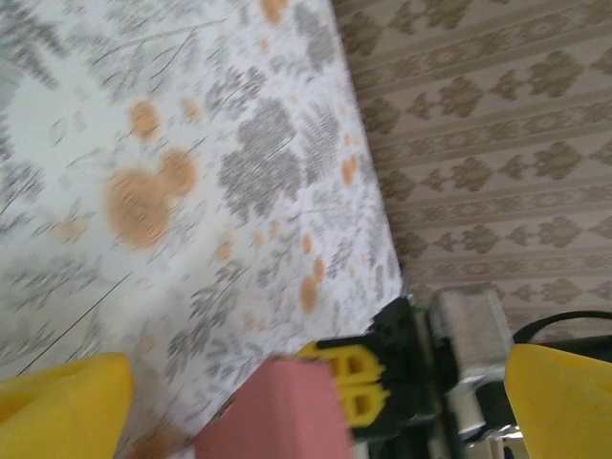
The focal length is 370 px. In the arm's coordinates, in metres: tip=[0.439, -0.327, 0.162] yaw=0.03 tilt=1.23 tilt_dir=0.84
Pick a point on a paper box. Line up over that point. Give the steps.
Paper box: pixel (285, 415)
Going straight down, the gripper lands at: (21, 361)
Offset right in the picture ≈ 0.047 m
Offset up in the picture ≈ -0.020 m
Picture right, in the arm's axes = (cos(yaw), sin(yaw)) = (cos(0.03), sin(0.03)) = (1.000, 0.030)
Picture up, in the arm's axes = (-sin(yaw), cos(yaw)) = (-0.030, 1.000)
Move = offset right · picture right + offset up · picture up = 0.047 · (1.000, 0.030) + (-0.020) · (-0.030, 1.000) = (0.048, -0.019) m
Target = tip + move = (0.439, -0.327) + (0.048, -0.019) = (0.487, -0.346) m
Length of the move = √(0.048² + (-0.019)²) = 0.052 m
Lined up to begin with (within 0.02 m)? 0.052 ≥ 0.02, so no
